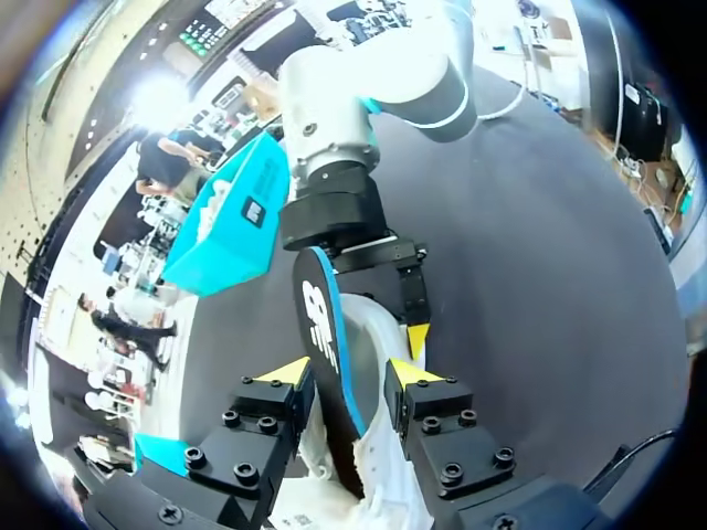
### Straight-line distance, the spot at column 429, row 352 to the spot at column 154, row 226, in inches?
225.3 in

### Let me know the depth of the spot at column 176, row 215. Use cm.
398.9 cm

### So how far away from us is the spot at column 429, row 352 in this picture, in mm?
221 mm

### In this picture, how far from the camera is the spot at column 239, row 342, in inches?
15.1 in

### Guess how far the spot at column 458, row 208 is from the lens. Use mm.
278 mm

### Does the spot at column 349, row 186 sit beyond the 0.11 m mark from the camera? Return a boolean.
True

